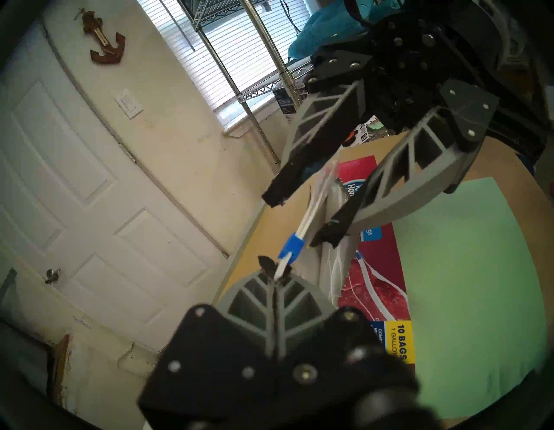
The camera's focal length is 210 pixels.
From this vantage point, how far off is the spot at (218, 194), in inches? 43.4 inches
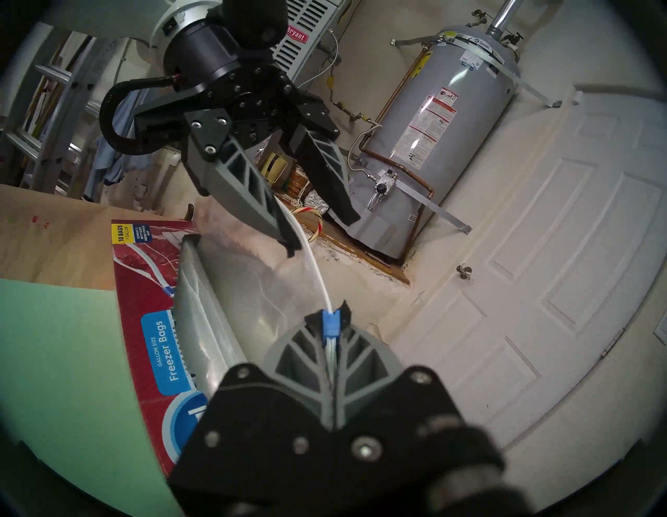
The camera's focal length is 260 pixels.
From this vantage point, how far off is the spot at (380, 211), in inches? 56.7 inches
